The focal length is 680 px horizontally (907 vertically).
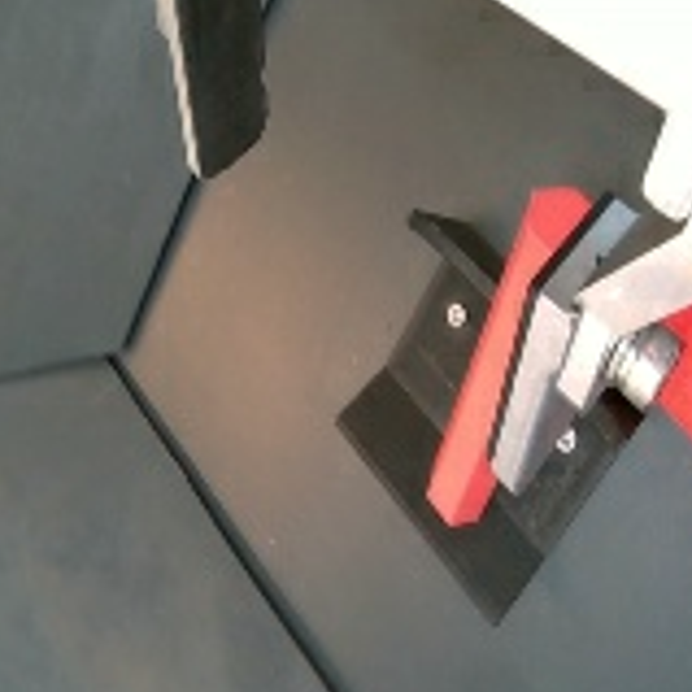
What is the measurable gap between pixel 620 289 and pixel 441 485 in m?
0.24

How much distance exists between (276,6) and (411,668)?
317mm

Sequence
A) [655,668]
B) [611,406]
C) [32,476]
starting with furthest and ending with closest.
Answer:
[32,476] → [655,668] → [611,406]

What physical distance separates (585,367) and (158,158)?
1.273 feet

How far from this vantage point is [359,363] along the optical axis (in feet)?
1.36

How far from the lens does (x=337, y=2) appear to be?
0.41 meters

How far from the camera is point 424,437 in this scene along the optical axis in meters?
0.38

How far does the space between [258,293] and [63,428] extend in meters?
0.17

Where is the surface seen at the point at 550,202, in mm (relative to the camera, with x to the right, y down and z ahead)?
(75, -39, 255)

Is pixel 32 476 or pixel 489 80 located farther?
pixel 32 476

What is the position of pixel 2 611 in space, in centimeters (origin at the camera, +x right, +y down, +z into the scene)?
(-22.9, 13.3, 43.6)

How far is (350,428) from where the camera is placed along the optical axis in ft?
1.24

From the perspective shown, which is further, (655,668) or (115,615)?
(115,615)

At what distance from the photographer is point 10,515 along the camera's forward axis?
46.2 cm

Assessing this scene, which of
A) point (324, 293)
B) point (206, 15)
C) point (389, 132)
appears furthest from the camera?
point (324, 293)

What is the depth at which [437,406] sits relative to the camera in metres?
0.38

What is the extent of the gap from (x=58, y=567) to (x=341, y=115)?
0.956 ft

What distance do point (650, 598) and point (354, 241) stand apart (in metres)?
0.22

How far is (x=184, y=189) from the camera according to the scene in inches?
18.36

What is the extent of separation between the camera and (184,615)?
17.28 inches

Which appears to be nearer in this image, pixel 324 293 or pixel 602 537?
pixel 602 537

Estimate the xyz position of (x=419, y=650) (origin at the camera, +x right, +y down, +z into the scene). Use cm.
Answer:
(4.5, 13.8, 40.2)

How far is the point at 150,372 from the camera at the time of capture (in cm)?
49.9
